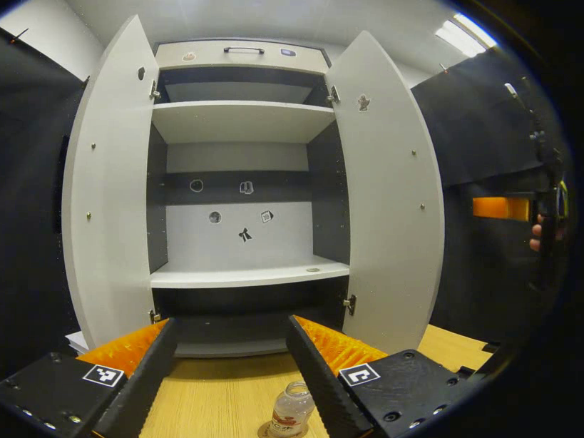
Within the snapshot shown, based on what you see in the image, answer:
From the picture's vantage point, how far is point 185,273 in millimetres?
486

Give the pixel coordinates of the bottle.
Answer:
[292,411]

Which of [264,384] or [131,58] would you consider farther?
[264,384]

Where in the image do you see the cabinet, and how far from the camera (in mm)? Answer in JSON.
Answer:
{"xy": [240, 174], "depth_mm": 705}

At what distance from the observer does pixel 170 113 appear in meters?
0.438

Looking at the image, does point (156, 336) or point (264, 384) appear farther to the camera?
point (264, 384)

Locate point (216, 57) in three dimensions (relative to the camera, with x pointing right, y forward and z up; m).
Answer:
(-0.161, 0.439, 0.493)

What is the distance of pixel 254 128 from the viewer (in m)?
0.606

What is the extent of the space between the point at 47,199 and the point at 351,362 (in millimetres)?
1035

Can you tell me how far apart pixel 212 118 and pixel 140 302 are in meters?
0.514

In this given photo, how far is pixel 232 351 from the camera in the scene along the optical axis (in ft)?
1.405

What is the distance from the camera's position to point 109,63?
155mm

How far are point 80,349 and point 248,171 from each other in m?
0.788

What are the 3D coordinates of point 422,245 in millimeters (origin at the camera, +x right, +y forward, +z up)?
(215, 324, -45)

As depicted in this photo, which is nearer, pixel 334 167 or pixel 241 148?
pixel 334 167

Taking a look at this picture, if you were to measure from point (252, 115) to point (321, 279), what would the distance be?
0.566 m

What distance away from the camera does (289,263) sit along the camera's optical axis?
664 mm

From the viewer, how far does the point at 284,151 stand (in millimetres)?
752

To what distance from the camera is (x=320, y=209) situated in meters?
0.719
